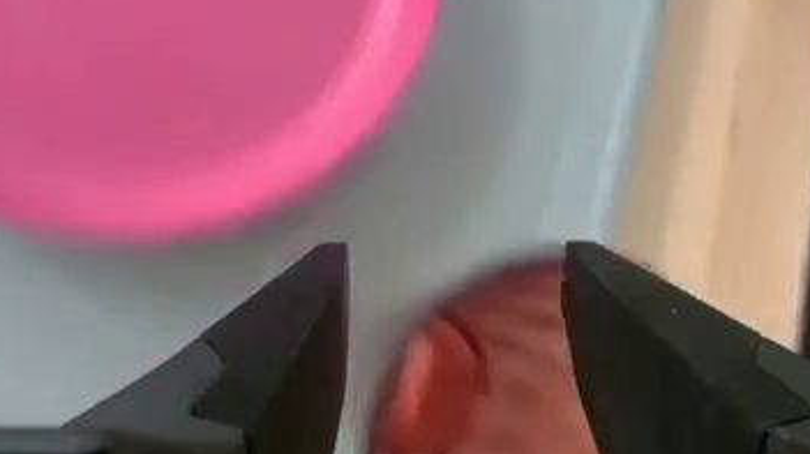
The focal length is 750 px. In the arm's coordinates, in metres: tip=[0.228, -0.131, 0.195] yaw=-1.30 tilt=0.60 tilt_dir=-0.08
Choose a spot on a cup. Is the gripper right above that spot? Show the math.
Cup: pixel (474, 406)
Spot straight below the gripper: (316, 299)
Offset right in the picture ≈ 0.060 m
Offset up in the picture ≈ -0.042 m
Picture right, in the arm's axes = (cos(yaw), sin(yaw)) = (cos(-1.30), sin(-1.30)) = (0.267, -0.964)
Picture up, in the arm's axes = (-sin(yaw), cos(yaw)) = (0.964, 0.267)
Move = offset right × picture right + offset up × picture up = 0.060 × (0.267, -0.964) + (-0.042) × (0.964, 0.267) = (-0.024, -0.069) m
Goal = tip + move = (0.228, -0.131) + (-0.024, -0.069) = (0.204, -0.200) m
Length of the move = √((-0.024)² + (-0.069)²) = 0.073 m
Lined up (within 0.02 m)? 0.073 ≥ 0.02, so no
